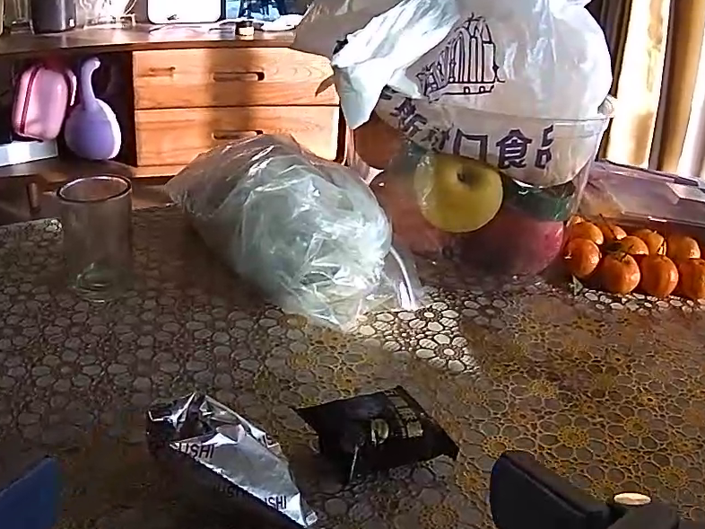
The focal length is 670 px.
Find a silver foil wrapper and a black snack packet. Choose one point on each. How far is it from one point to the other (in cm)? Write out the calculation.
Silver foil wrapper: at (228, 455), depth ~ 27.2 cm
Black snack packet: at (378, 430), depth ~ 31.7 cm
Offset across the image ~ 6.9 cm
Depth offset = 31.7 - 27.2 = 4.5 cm
Total distance = sqrt(offset across the image**2 + depth offset**2) = sqrt(6.9**2 + 4.5**2) = 8.2 cm
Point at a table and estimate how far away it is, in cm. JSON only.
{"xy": [552, 363], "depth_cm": 41.6}
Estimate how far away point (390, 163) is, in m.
0.49
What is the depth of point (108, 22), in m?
1.71
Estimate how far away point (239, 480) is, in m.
0.27
